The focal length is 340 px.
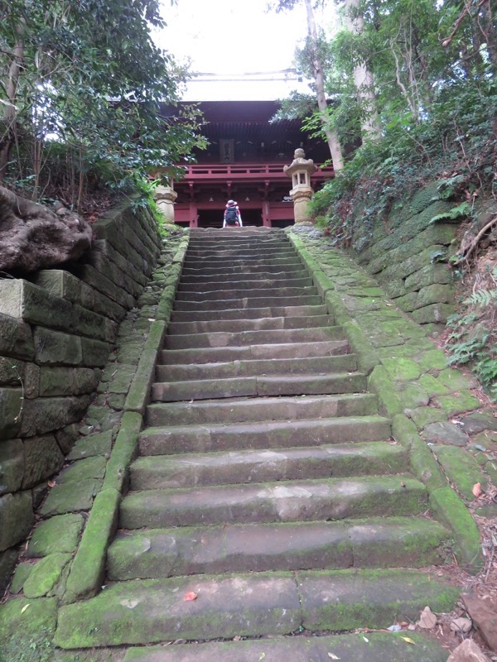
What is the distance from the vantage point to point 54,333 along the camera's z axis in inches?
94.0

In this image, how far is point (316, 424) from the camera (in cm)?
267

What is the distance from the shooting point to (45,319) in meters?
2.30

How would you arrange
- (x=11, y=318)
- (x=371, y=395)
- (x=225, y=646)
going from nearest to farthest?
(x=225, y=646) → (x=11, y=318) → (x=371, y=395)

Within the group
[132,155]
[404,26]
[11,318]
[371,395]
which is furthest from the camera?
[404,26]

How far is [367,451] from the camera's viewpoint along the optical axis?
8.01 ft

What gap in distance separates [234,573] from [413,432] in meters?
1.55

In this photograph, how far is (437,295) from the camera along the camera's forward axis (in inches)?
137

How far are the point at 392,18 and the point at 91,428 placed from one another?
21.3 feet

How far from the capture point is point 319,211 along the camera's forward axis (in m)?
7.73

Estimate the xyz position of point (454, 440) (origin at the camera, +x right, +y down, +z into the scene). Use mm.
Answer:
(1453, 775, 2398)

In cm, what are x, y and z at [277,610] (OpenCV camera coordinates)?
(14, 136, 165)

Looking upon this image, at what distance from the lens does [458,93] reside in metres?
4.32

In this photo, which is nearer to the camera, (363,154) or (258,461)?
(258,461)

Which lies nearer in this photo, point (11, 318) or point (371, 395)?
point (11, 318)

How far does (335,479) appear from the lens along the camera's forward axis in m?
2.31

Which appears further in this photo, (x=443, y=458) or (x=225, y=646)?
(x=443, y=458)

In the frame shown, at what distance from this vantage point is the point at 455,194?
3643 mm

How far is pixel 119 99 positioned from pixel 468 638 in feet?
17.2

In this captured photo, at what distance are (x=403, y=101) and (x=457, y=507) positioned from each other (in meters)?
5.73

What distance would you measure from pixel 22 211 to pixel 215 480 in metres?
2.39

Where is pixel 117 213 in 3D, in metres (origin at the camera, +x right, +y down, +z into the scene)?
(-1.55, -1.40, 4.02)

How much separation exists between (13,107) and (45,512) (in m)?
3.13
